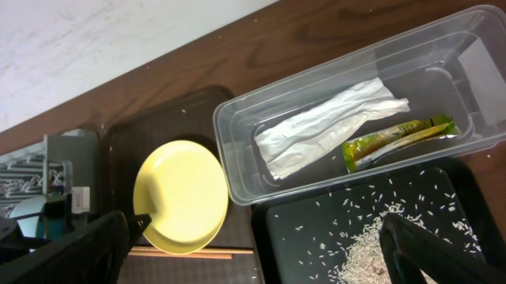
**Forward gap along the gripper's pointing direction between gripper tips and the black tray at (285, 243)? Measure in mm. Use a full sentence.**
Projected onto the approach axis, the distance from the fingertips to the black tray at (285, 243) comes to 206 millimetres.

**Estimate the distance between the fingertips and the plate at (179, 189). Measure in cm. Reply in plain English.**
Straight-line range from the fingertips to the plate at (179, 189): 37.5 centimetres.

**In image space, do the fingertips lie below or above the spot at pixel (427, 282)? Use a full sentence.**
In the 2D image, the fingertips are above the spot at pixel (427, 282).

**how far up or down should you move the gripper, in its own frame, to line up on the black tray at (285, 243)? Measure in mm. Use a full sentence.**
The up/down move of the end effector in its own frame that lines it up with the black tray at (285, 243) is 220 millimetres down.

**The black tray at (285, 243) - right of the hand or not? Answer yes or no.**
yes

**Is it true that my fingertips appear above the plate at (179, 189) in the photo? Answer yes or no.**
No.

